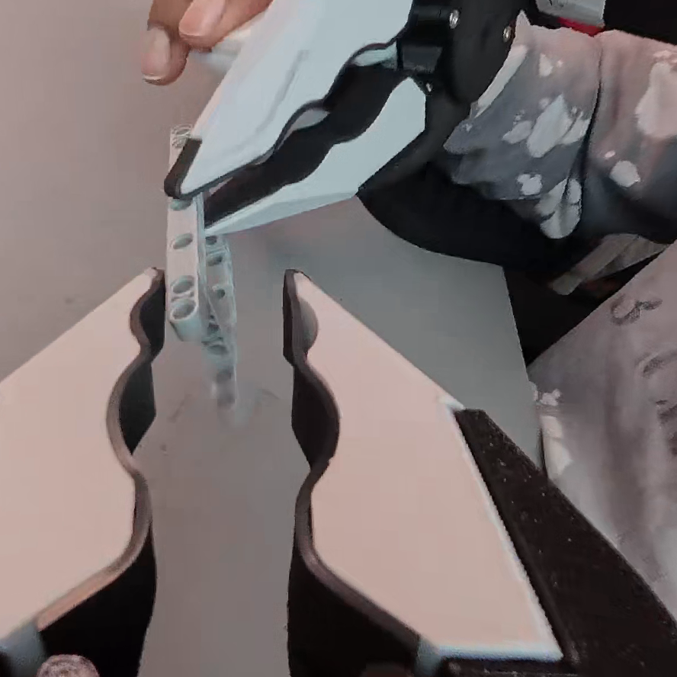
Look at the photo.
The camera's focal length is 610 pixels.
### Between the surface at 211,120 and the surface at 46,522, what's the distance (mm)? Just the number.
114

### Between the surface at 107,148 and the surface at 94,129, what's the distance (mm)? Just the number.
14

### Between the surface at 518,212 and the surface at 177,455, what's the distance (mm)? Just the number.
322

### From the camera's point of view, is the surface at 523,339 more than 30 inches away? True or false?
False

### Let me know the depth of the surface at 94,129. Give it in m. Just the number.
0.288

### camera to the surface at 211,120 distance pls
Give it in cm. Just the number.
15.3

